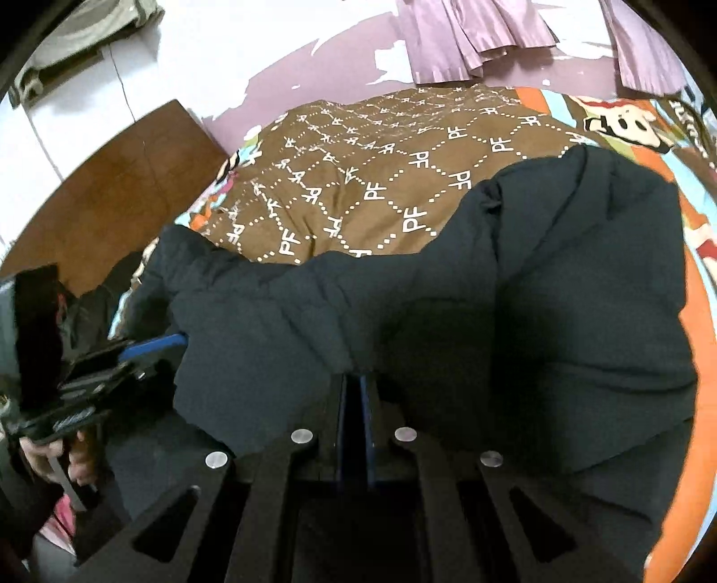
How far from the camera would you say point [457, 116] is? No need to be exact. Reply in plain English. Its depth is about 31cm.
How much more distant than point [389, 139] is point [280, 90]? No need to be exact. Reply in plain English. 42cm farther.
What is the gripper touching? Its jaws appear to be touching a piece of black fabric.
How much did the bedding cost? I can't tell its price from a photo.
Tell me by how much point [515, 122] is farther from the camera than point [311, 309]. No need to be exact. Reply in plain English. It's 11cm deeper.
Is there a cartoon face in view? Yes, there is a cartoon monkey-like face near the top right.
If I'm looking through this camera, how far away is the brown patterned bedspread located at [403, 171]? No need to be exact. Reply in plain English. About 31cm from the camera.
